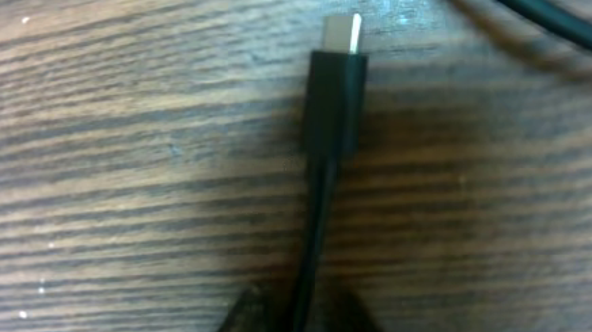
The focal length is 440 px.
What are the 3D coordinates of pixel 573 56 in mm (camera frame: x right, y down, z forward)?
(54, -21, 82)

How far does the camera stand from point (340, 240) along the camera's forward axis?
97mm

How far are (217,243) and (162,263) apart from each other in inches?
0.58

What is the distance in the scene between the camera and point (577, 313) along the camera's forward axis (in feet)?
0.298

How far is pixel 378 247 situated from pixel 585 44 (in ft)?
0.187

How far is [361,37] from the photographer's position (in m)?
0.088

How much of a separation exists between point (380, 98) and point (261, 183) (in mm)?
32

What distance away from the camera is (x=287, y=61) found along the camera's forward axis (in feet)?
0.301

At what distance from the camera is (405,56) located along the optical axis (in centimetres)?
8.8

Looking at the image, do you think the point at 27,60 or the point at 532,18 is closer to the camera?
the point at 532,18

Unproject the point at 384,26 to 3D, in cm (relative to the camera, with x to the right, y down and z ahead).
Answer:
(1.8, -2.8, 8.7)

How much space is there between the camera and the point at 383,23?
0.087 metres

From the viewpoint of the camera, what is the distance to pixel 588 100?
0.273 feet

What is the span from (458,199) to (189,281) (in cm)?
6.3

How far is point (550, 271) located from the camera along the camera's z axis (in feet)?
0.296

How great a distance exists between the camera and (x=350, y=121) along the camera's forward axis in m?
0.088

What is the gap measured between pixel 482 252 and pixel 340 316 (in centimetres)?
3.3

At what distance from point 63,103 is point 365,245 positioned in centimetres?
7.6

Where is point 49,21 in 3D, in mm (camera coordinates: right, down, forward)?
(-55, -33, 99)
